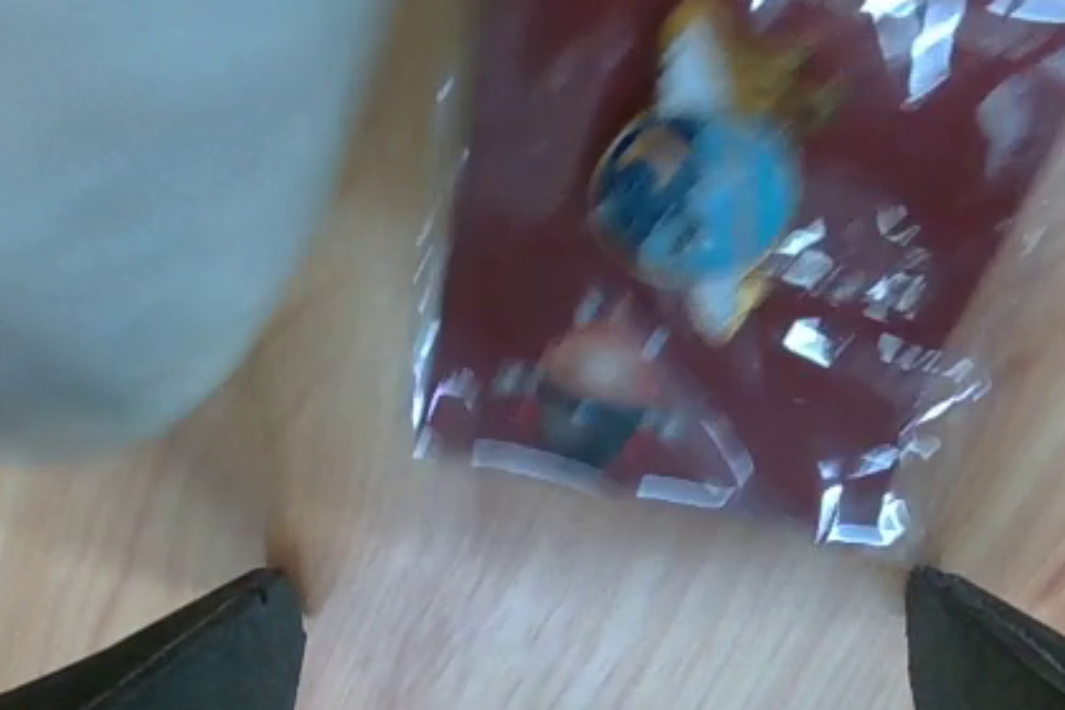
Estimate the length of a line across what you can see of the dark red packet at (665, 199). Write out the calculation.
Physical size ≈ 6.0 cm
Edge pixels: (468, 156), (985, 270)
Apparent size = sqrt((985 - 468)^2 + (270 - 156)^2) = 529 px
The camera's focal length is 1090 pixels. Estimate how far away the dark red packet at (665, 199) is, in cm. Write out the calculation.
Distance = focal length * physical size / apparent size = 1090 * 6.0 / 529 = 12.4 cm
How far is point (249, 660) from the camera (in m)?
0.128
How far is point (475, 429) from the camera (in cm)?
13.7
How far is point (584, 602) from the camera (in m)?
0.150
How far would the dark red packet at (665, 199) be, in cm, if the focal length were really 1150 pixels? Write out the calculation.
Distance = focal length * physical size / apparent size = 1150 * 6.0 / 529 = 13.0 cm
